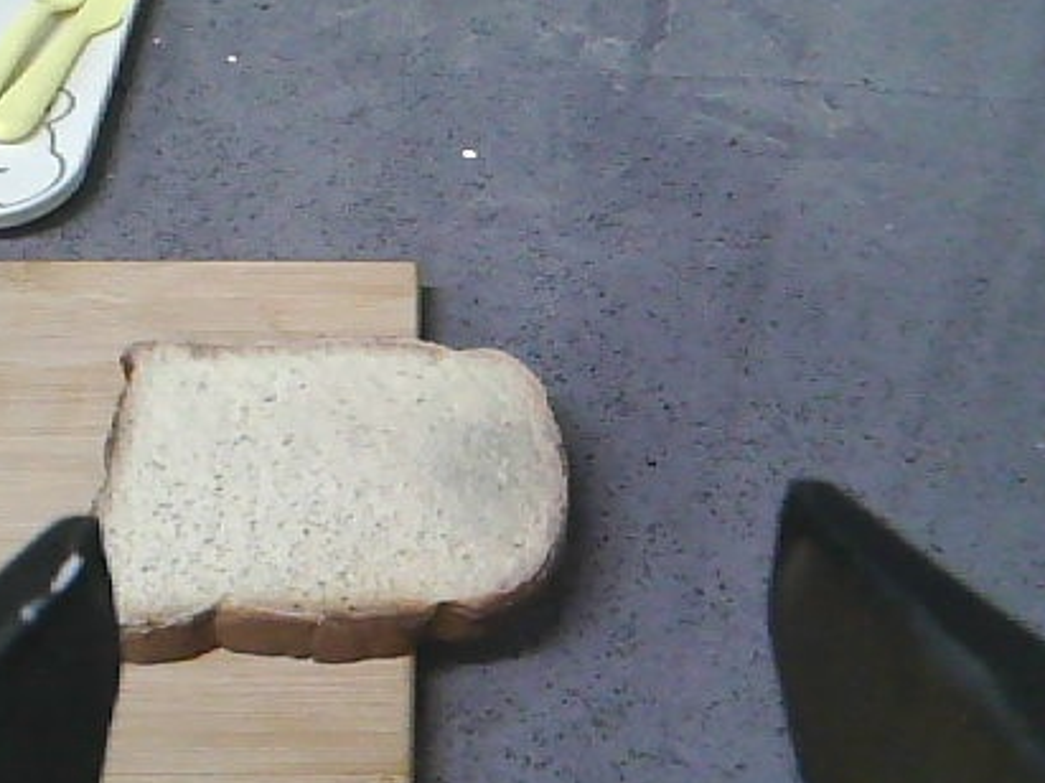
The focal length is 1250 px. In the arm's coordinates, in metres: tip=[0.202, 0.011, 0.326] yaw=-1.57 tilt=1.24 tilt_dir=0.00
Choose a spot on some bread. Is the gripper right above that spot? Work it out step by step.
Bread: pixel (316, 497)
Spot straight below the gripper: below the picture
Offset right in the picture ≈ -0.043 m
Offset up in the picture ≈ 0.165 m
Picture right, in the arm's axes = (cos(yaw), sin(yaw)) = (cos(-1.57), sin(-1.57)) = (0.001, -1.000)
Picture up, in the arm's axes = (-sin(yaw), cos(yaw)) = (1.000, 0.001)
Move = offset right × picture right + offset up × picture up = -0.043 × (0.001, -1.000) + 0.165 × (1.000, 0.001) = (0.165, 0.043) m
Goal = tip + move = (0.202, 0.011) + (0.165, 0.043) = (0.367, 0.054) m
Length of the move = √(0.165² + 0.043²) = 0.171 m
Lined up (within 0.02 m)? 0.171 ≥ 0.02, so no
